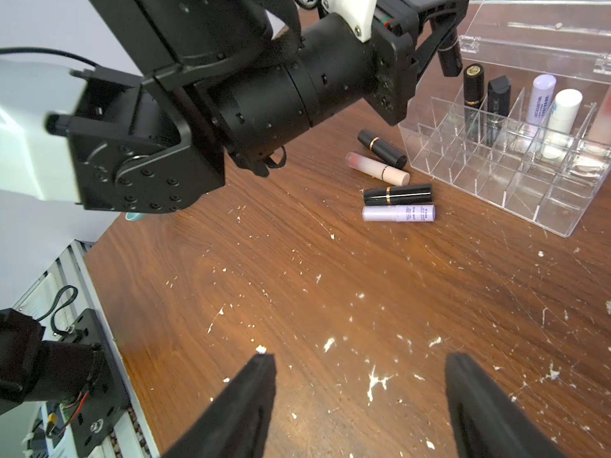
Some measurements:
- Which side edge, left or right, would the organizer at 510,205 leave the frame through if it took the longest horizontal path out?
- Left.
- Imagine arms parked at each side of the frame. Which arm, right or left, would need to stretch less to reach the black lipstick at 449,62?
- Right.
